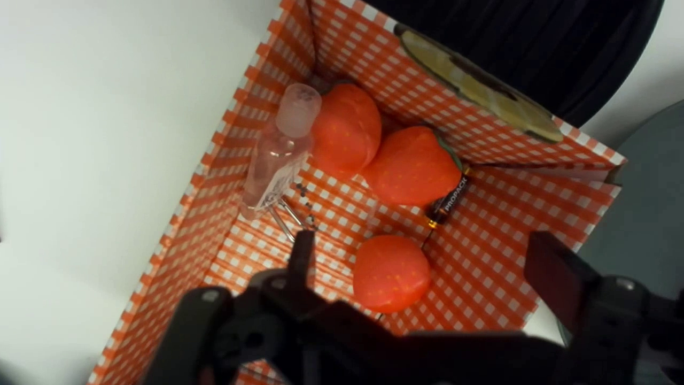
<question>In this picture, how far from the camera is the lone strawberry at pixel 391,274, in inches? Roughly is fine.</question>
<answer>9 in</answer>
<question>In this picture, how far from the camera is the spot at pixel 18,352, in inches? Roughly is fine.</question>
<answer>11 in</answer>
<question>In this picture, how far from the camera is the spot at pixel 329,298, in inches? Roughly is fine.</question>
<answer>12 in</answer>
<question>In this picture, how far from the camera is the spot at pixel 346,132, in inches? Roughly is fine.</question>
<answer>9 in</answer>
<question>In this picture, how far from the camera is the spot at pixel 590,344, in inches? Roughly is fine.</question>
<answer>3 in</answer>
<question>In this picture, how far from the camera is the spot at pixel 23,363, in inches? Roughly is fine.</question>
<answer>11 in</answer>
